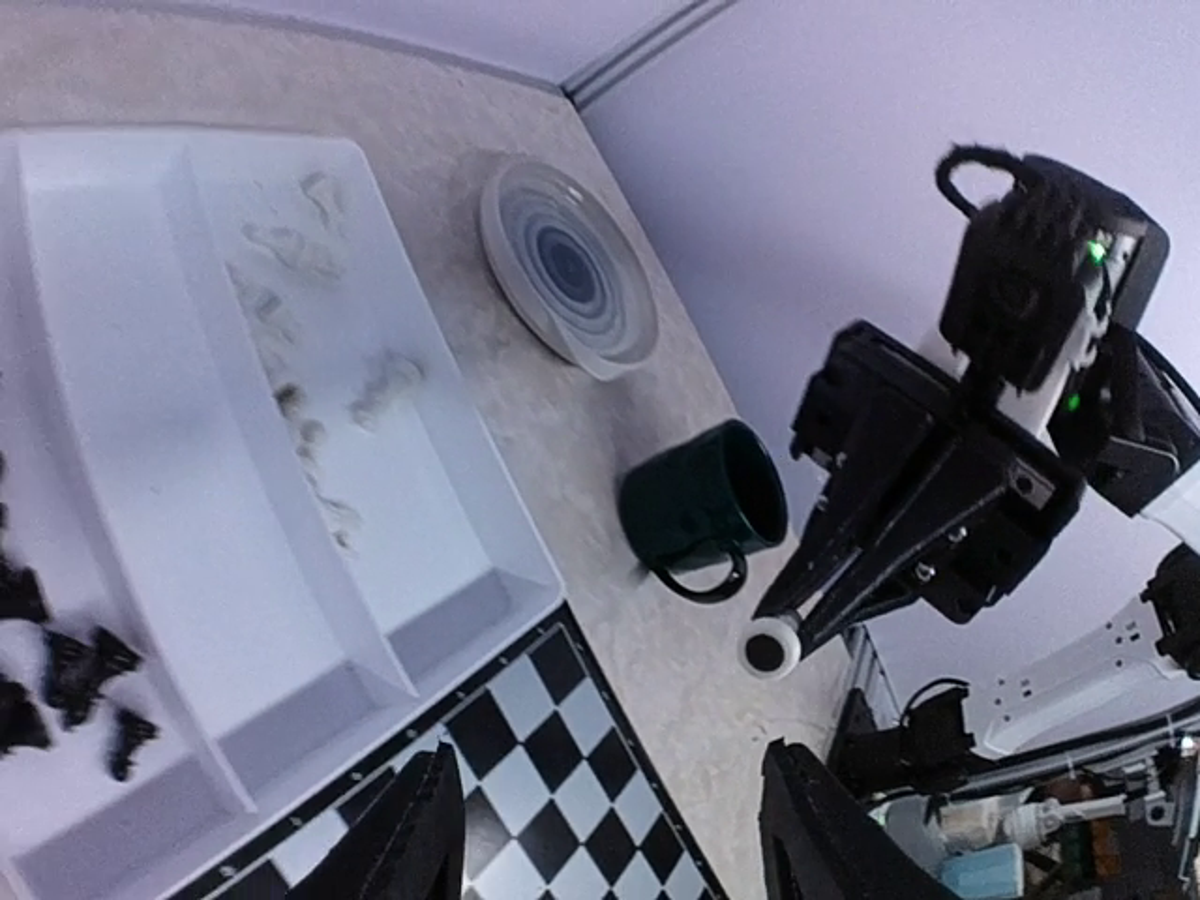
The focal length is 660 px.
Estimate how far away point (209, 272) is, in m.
0.236
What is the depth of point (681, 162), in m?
0.703
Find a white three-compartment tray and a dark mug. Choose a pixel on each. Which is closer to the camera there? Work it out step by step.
White three-compartment tray: at (197, 280), depth ≈ 24.1 cm
Dark mug: at (702, 505), depth ≈ 40.4 cm
Comparison: 24.1 < 40.4
Closer to the camera: white three-compartment tray
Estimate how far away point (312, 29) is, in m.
0.392
